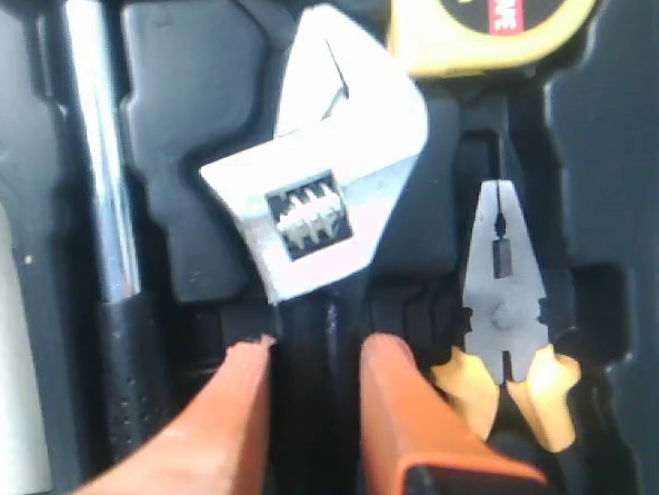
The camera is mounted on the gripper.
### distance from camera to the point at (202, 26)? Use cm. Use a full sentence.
The point at (202, 26) appears at a camera distance of 14.4 centimeters.

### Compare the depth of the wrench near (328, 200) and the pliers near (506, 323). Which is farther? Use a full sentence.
From the camera's viewpoint, the farther of the wrench near (328, 200) and the pliers near (506, 323) is the pliers.

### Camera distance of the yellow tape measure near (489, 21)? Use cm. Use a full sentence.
The z-distance from the camera to the yellow tape measure near (489, 21) is 14.3 centimeters.

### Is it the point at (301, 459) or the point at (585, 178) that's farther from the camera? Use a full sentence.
Given the point at (301, 459) and the point at (585, 178), the farther one from the lens is the point at (585, 178).

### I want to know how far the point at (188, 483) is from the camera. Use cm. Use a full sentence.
Along the camera's viewing axis, the point at (188, 483) is 6.6 centimeters out.

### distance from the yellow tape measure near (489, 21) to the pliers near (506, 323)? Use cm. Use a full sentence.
The distance from the yellow tape measure near (489, 21) to the pliers near (506, 323) is 8.7 centimeters.

